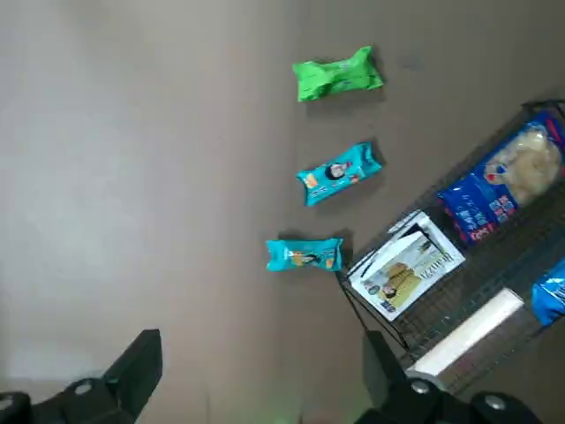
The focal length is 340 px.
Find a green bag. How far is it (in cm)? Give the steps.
Pixel: (320, 79)
Edge pixels: (298, 85), (373, 66)
Size in the image = √((373 − 298)² + (85 − 66)²) = 77 px
Real size ≈ 11.4 cm
Depth = focal length × real size ÷ size in the image = 340 × 11.4 ÷ 77 = 50.3 cm
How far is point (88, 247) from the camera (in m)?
0.590
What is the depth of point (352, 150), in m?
0.523
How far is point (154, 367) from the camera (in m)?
0.131
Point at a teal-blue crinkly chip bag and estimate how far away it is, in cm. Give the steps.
Pixel: (356, 163)
Edge pixels: (306, 188), (372, 157)
Size in the image = √((372 − 306)² + (188 − 157)²) = 73 px
Real size ≈ 11.3 cm
Depth = focal length × real size ÷ size in the image = 340 × 11.3 ÷ 73 = 52.6 cm
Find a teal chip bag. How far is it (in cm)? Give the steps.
Pixel: (289, 253)
Edge pixels: (270, 254), (341, 254)
Size in the image = 341 − 270 = 71 px
Real size ≈ 11.4 cm
Depth = focal length × real size ÷ size in the image = 340 × 11.4 ÷ 71 = 54.6 cm
